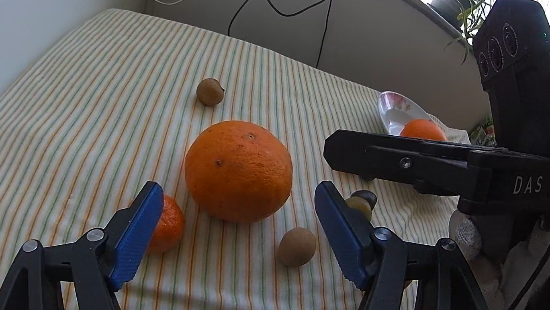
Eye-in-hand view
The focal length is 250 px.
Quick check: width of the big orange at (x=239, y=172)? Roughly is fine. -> 0.07 meters
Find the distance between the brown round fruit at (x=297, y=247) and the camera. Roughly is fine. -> 0.14 meters
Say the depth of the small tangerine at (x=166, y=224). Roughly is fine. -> 0.12 meters
